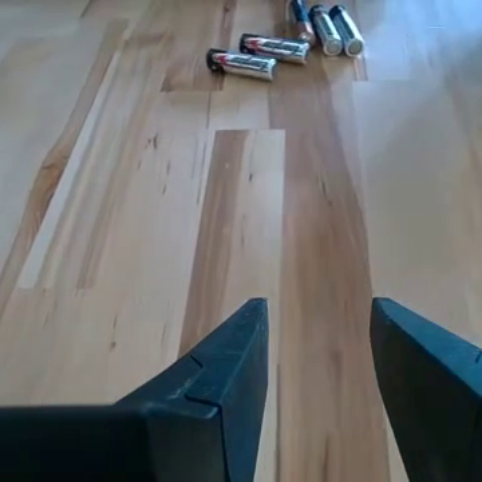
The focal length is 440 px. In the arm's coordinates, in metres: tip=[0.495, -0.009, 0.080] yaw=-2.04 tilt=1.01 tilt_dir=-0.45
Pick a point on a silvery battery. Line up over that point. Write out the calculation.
Silvery battery: at (346, 26)
Spot straight below the gripper: (318, 410)
Offset right in the image ≈ 0.031 m
Offset up in the image ≈ 0.261 m
Image right, in the arm's axes = (cos(yaw), sin(yaw)) = (cos(-2.04), sin(-2.04)) = (-0.452, -0.892)
Image up, in the arm's axes = (-sin(yaw), cos(yaw)) = (0.892, -0.452)
Move = offset right × image right + offset up × image up = 0.031 × (-0.452, -0.892) + 0.261 × (0.892, -0.452) = (0.219, -0.146) m
Goal = tip + move = (0.495, -0.009) + (0.219, -0.146) = (0.714, -0.155) m
Distance to move = √(0.219² + (-0.146)²) = 0.263 m
Already lined up (within 0.02 m)? 0.263 ≥ 0.02, so no
